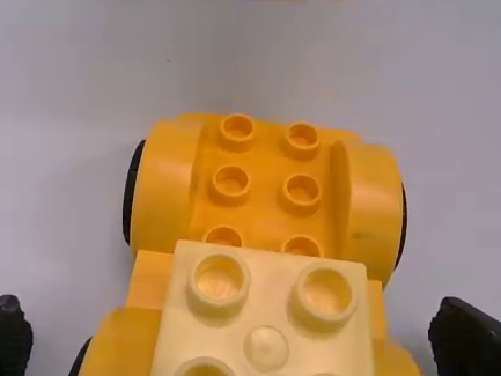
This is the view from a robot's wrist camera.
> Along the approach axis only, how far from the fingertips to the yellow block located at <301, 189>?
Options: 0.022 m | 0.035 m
0.022 m
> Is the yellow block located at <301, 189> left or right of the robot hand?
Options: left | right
right
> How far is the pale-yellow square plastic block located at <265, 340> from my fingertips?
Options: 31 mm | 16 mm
31 mm
